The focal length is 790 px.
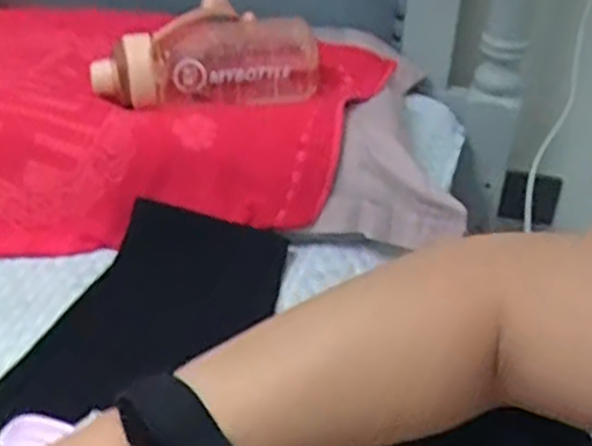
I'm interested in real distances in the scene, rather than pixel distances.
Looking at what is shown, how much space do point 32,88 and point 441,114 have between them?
17.59 inches

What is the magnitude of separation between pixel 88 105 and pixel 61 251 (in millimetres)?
145

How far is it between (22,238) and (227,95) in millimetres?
258

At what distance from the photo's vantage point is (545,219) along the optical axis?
1095mm

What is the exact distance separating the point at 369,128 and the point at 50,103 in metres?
0.31

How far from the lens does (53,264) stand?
0.75 meters

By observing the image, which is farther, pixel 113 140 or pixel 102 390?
pixel 113 140

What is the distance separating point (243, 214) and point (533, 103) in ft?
1.28

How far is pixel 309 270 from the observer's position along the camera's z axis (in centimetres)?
74.8

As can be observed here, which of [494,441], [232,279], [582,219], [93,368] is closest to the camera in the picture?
[494,441]

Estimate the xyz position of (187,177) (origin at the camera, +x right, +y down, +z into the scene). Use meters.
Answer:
(-0.101, -0.042, 0.738)

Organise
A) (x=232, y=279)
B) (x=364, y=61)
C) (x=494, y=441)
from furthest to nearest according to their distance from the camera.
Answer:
1. (x=364, y=61)
2. (x=232, y=279)
3. (x=494, y=441)

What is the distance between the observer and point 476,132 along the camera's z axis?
0.97 metres

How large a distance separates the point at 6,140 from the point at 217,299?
253mm

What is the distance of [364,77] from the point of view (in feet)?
2.87

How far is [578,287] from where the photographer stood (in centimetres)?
30.6

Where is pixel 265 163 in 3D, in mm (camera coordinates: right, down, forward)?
(-28, -54, 734)

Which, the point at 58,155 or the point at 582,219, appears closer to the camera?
the point at 58,155

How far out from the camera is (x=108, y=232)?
754mm

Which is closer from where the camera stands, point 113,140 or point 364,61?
point 113,140

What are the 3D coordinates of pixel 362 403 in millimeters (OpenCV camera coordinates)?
(27, 73, 322)

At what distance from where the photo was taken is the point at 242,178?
73.4 centimetres

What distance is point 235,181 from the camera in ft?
2.41
